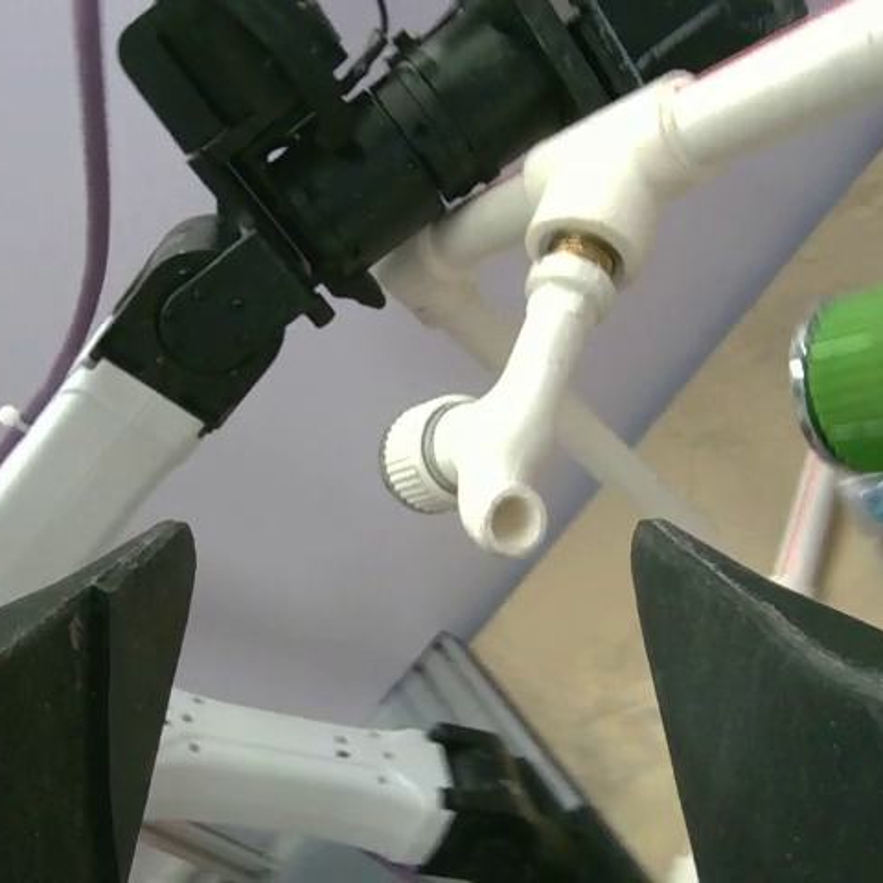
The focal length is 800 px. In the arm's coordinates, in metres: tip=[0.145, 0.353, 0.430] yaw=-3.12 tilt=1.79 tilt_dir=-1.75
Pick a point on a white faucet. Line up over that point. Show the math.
White faucet: pixel (492, 433)
Spot straight below the gripper: right of the image
Gap right in the image ≈ 0.000 m
Gap up in the image ≈ 0.074 m
Image right, in the arm's axes = (cos(yaw), sin(yaw)) = (cos(-3.12), sin(-3.12)) = (-1.000, -0.022)
Image up, in the arm's axes = (-sin(yaw), cos(yaw)) = (0.022, -1.000)
Move = gap right × image right + gap up × image up = 0.000 × (-1.000, -0.022) + 0.074 × (0.022, -1.000) = (0.002, -0.074) m
New position = tip + move = (0.145, 0.353) + (0.002, -0.074) = (0.147, 0.279) m
Distance to move = √(0.002² + (-0.074)²) = 0.074 m
Lined up to begin with (within 0.02 m)? 0.074 ≥ 0.02, so no
